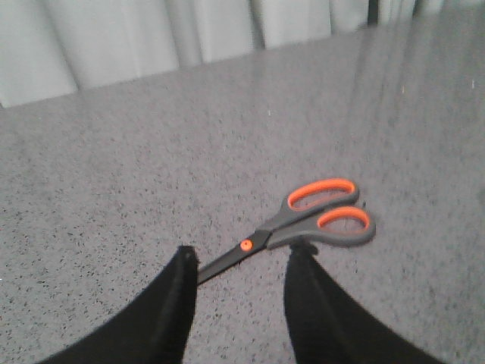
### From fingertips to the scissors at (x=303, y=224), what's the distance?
215 mm in a straight line.

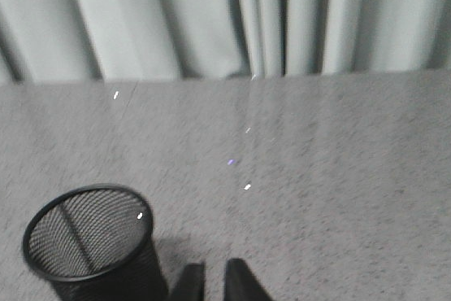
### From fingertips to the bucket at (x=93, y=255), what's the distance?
257 mm in a straight line.

